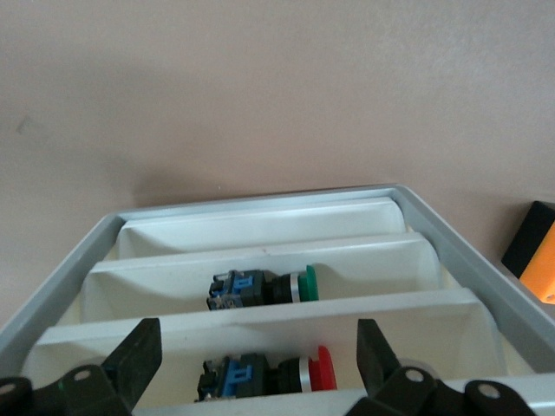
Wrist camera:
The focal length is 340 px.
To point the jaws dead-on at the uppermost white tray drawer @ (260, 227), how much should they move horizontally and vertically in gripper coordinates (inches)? Move the gripper 0.3 inches to the left and 1.4 inches up.
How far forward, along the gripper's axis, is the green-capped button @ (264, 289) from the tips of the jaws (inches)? 3.0 inches ahead.
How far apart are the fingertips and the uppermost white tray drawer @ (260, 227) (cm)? Approximately 15.3 centimeters.
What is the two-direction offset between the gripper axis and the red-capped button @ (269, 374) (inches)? To center the red-capped button @ (269, 374) on the tool axis, the gripper moves 0.2 inches to the right and 1.3 inches down.
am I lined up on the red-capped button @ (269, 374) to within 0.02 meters No.
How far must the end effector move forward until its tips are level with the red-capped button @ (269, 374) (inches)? I'd say 1.0 inches.
